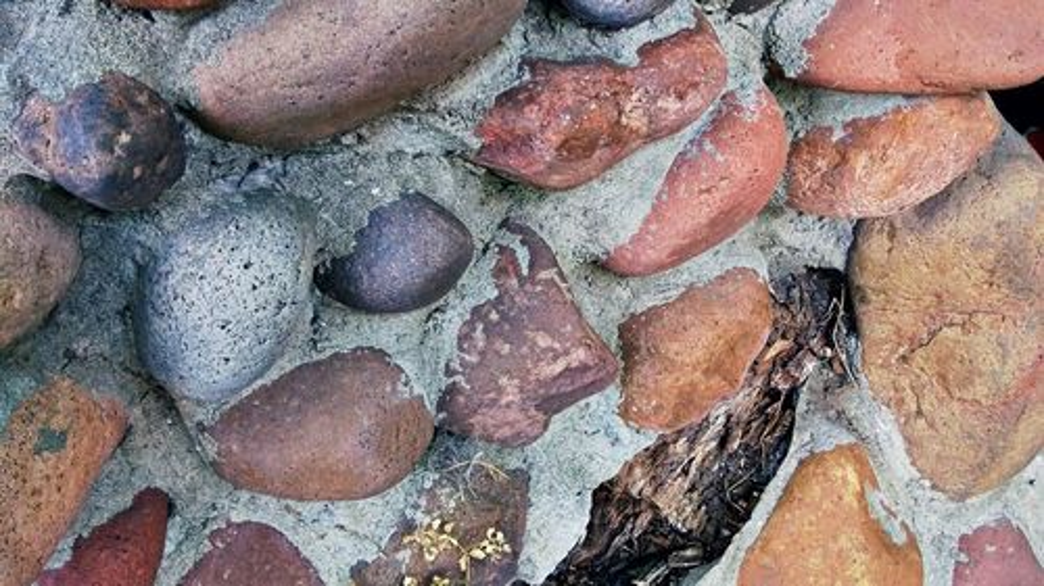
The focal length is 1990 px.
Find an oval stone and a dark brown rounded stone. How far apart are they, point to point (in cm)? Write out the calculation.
Oval stone: pixel (399, 257), depth ≈ 145.4 cm
Dark brown rounded stone: pixel (324, 430), depth ≈ 148.5 cm
Gap across the image ≈ 14.2 cm
Depth gap = 148.5 − 145.4 = 3.1 cm
Straight-line distance = √(gap across the image² + depth gap²) = √(14.2² + 3.1²) = 14.5 cm
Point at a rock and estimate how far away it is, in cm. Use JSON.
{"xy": [600, 109], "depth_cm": 147.6}
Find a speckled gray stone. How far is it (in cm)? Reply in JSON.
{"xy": [226, 295], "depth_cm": 136.5}
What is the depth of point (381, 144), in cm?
147.1
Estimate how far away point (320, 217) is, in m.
1.45
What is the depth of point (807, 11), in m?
1.63
